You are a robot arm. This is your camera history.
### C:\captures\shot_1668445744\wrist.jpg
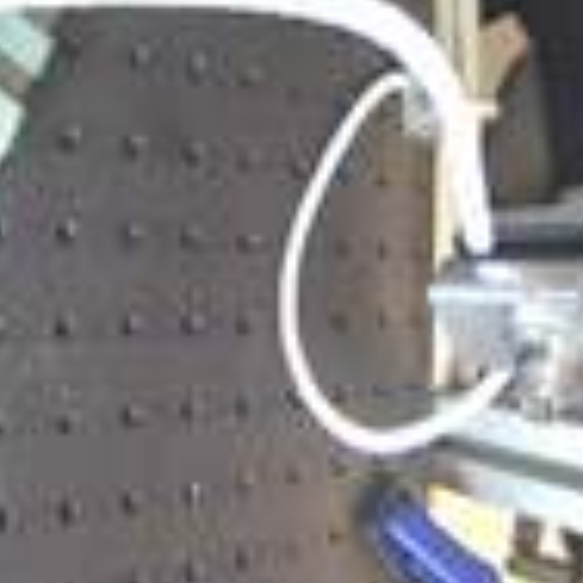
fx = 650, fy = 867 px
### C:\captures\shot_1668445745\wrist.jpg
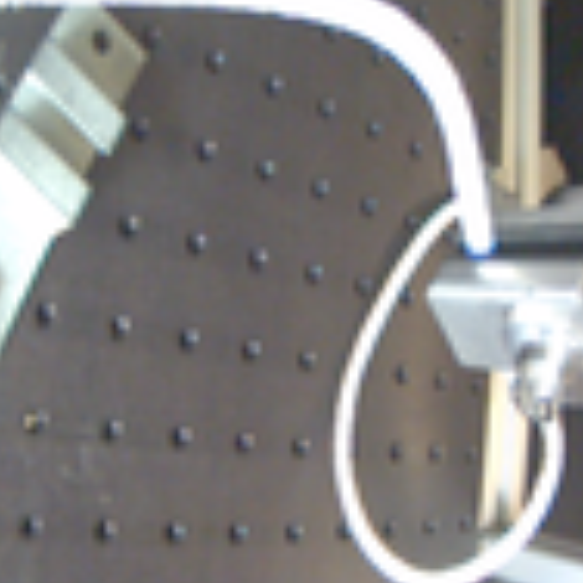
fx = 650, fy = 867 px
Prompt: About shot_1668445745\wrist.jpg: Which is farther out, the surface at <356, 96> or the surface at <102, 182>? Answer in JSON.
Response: {"answer": "surface at <356, 96>"}

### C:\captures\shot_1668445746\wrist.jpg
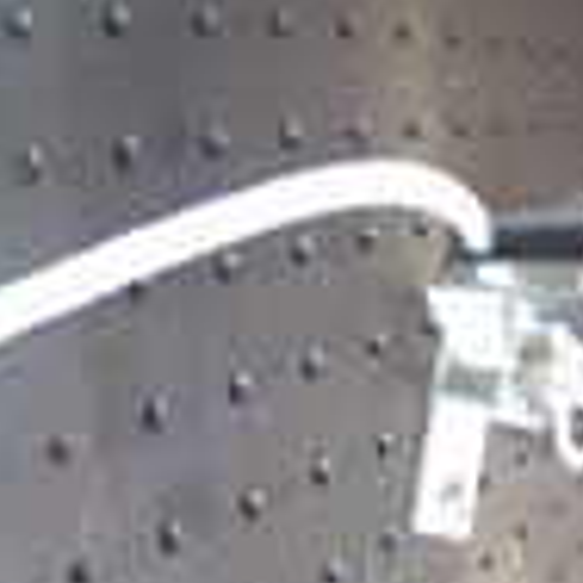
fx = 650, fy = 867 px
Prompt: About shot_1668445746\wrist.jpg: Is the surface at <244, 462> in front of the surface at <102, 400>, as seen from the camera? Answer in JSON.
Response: {"answer": false}

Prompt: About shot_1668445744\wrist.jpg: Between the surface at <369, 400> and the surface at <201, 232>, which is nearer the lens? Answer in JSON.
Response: {"answer": "surface at <201, 232>"}

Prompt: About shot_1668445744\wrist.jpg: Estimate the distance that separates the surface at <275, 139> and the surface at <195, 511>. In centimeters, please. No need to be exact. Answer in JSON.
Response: {"answer_cm": 12}

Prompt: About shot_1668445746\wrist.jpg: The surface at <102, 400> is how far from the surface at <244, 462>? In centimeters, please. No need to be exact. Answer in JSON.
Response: {"answer_cm": 4}

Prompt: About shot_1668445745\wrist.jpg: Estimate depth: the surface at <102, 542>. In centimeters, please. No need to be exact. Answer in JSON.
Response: {"answer_cm": 21}

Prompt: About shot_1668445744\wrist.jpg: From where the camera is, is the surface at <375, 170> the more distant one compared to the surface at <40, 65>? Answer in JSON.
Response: {"answer": true}

